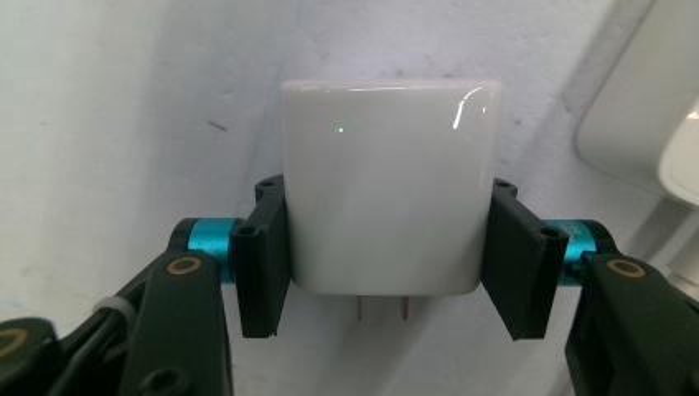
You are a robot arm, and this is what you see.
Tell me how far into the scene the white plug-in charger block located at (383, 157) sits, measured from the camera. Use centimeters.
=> around 7.1 cm
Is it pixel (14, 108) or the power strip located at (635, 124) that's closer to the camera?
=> the power strip located at (635, 124)
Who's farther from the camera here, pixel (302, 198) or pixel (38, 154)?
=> pixel (38, 154)
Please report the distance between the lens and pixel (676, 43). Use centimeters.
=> around 7.2 cm
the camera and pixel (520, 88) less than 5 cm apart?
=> no
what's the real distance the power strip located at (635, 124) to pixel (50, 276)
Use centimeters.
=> around 16.7 cm
